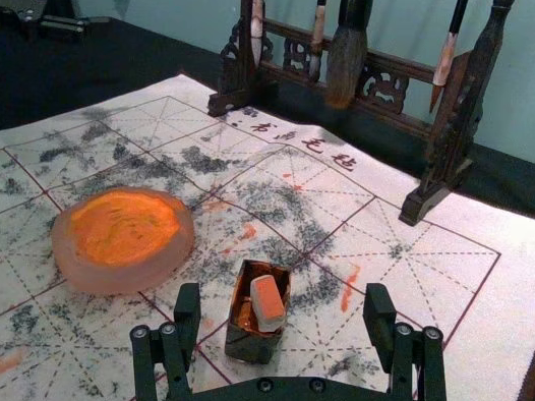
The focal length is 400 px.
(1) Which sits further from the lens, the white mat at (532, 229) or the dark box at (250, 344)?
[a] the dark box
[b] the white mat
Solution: [b]
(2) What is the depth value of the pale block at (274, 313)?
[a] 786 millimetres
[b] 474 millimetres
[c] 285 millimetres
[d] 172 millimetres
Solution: [d]
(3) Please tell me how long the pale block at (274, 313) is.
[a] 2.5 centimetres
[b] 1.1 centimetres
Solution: [a]
